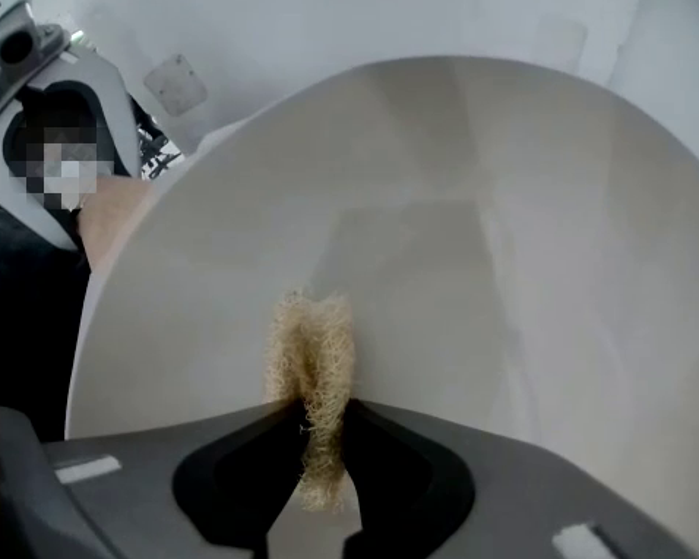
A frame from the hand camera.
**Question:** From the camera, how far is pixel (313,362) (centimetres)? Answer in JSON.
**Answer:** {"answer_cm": 9.7}

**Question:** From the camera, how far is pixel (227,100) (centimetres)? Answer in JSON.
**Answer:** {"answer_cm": 16.8}

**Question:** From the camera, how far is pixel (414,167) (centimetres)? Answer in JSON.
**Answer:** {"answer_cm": 13.5}

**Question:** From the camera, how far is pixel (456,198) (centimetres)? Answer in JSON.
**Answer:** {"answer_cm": 12.4}

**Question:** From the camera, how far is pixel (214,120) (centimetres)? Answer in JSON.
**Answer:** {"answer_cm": 18.4}

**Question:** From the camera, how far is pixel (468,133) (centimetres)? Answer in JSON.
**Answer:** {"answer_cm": 13.0}

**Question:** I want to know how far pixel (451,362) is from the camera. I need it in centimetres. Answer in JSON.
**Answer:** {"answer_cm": 10.1}

